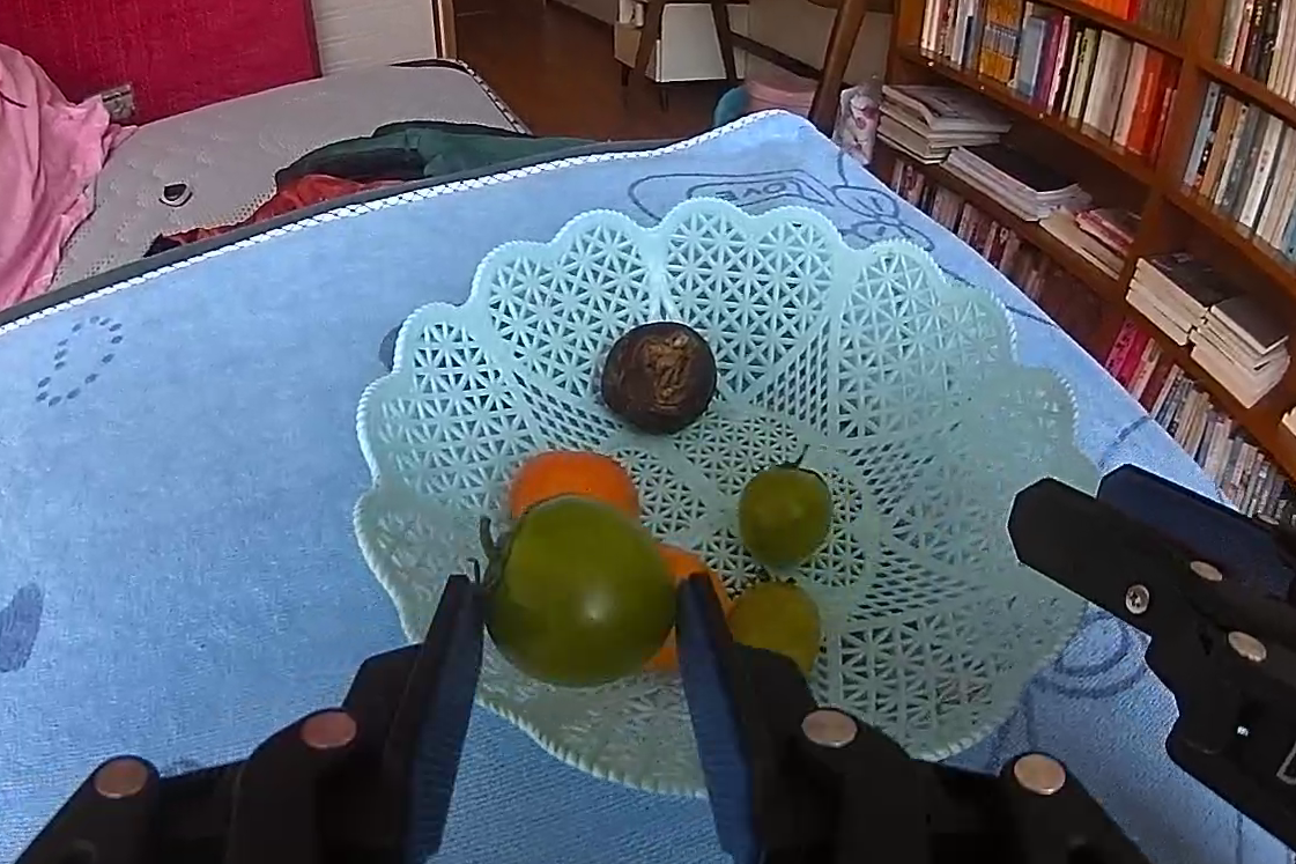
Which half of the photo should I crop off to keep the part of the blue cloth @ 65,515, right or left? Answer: right
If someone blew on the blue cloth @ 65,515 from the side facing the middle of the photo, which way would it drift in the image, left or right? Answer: left
